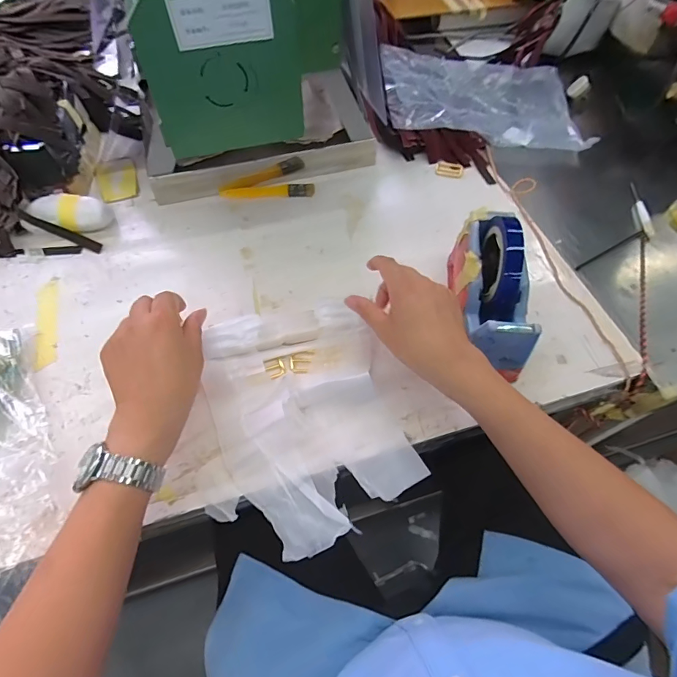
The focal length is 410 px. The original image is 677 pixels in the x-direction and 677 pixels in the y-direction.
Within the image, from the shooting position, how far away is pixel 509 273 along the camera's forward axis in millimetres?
456

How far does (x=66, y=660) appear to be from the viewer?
0.929 feet

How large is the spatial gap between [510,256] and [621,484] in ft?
0.792

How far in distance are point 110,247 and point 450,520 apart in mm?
634

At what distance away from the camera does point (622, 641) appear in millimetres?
419

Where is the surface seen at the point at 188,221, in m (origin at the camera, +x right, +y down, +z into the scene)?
(-0.232, -0.181, 0.636)

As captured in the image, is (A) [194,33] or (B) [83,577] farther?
(A) [194,33]

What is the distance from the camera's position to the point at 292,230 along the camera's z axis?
63.2 cm

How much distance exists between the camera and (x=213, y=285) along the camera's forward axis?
0.569 metres

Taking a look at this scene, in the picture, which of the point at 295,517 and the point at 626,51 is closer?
the point at 295,517

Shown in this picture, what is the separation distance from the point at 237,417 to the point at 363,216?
36.5cm

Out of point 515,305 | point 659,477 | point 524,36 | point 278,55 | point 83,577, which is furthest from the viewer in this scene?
point 524,36

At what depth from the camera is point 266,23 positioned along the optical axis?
37.6 centimetres

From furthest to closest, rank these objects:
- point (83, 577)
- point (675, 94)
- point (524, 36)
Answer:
point (524, 36), point (675, 94), point (83, 577)

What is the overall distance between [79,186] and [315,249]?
0.388m

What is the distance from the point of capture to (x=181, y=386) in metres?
0.383

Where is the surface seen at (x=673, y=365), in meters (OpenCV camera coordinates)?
(0.416, 0.034, 0.508)

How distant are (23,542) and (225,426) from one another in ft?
0.647

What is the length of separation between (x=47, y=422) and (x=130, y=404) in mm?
155

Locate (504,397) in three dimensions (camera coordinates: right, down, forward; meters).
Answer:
(0.156, 0.055, 0.385)

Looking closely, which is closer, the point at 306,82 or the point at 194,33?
the point at 194,33

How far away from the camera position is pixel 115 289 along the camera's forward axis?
1.835 feet

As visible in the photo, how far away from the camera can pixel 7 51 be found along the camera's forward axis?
699mm
